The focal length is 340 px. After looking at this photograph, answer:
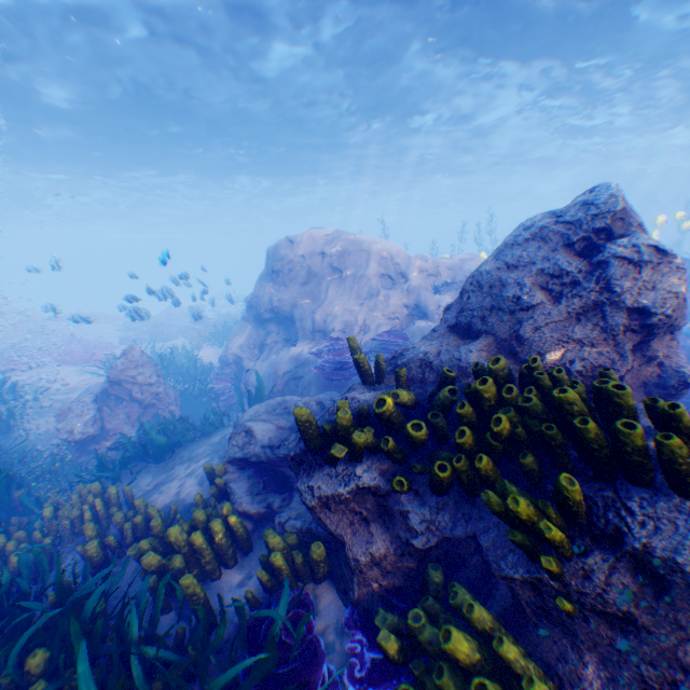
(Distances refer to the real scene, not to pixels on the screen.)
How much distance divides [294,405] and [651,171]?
158 ft

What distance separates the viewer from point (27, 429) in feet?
31.6

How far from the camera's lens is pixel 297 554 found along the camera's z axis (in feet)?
11.9

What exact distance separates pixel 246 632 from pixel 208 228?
218 feet

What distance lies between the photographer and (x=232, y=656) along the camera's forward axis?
294cm

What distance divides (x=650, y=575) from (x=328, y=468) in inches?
94.2

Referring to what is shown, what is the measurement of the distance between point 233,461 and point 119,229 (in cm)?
6582

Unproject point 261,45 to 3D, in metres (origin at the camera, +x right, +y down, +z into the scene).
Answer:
(-3.25, -11.64, 13.42)

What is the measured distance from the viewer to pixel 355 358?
4.05m

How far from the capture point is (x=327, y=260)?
40.3ft

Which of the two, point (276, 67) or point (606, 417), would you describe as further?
point (276, 67)

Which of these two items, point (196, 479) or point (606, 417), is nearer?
point (606, 417)

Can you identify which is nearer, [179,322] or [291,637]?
[291,637]

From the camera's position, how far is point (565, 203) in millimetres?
54250

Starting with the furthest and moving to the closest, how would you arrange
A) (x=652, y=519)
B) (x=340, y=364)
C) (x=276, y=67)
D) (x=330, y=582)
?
(x=276, y=67), (x=340, y=364), (x=330, y=582), (x=652, y=519)

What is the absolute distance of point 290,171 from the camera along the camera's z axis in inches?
1185

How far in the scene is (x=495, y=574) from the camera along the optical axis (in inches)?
101

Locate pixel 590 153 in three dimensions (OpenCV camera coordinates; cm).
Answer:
(2087, -1629, 2936)

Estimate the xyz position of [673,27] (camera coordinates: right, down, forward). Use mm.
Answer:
(12958, -12532, 13617)

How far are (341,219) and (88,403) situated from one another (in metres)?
55.0

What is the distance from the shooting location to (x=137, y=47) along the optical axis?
43.2ft

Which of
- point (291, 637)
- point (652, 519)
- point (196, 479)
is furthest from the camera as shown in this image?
point (196, 479)

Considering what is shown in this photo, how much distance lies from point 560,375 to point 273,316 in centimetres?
1126
